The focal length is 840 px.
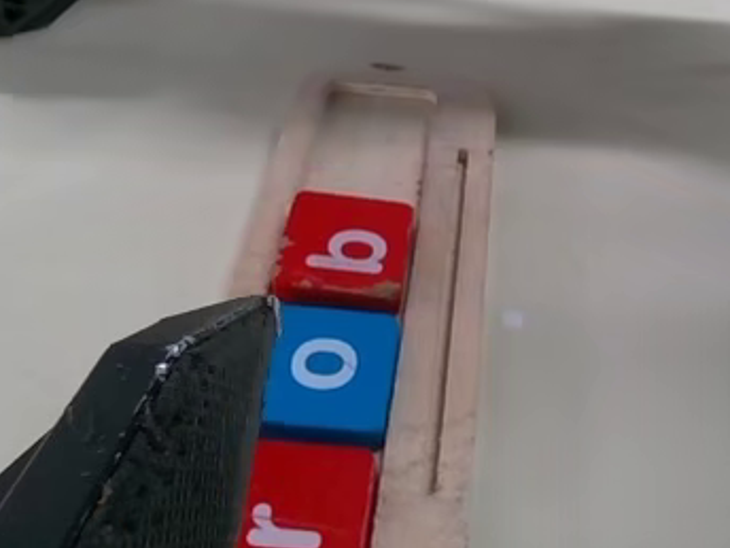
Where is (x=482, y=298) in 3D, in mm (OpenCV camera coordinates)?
(29, 6, 204)

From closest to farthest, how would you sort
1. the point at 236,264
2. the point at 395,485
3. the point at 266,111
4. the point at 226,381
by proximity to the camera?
the point at 226,381 < the point at 395,485 < the point at 236,264 < the point at 266,111

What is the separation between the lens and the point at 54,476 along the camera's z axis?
0.066 metres

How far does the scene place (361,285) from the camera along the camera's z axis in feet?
0.654

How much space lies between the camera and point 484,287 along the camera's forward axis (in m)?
0.211

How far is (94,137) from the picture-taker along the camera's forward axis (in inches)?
9.83

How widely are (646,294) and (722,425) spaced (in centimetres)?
4.1

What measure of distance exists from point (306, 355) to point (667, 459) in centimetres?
8.3

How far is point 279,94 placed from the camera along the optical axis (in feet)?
0.861

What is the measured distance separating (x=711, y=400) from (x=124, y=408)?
0.510 feet

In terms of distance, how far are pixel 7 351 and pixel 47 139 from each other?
0.240 feet

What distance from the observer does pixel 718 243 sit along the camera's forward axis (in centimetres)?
22.1

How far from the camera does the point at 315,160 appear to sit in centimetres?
23.7

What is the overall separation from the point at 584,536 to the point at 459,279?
6.9cm

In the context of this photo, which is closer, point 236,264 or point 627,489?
point 627,489

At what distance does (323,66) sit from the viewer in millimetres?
272

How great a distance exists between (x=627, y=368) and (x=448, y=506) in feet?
0.190

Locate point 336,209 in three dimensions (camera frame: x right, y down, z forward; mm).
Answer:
(-7, -16, 215)

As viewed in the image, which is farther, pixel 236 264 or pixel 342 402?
pixel 236 264

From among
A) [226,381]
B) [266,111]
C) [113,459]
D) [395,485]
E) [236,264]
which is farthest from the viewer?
[266,111]

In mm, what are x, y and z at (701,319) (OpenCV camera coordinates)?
(85, 12, 204)

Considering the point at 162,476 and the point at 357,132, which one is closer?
the point at 162,476

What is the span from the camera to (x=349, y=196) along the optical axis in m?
0.218
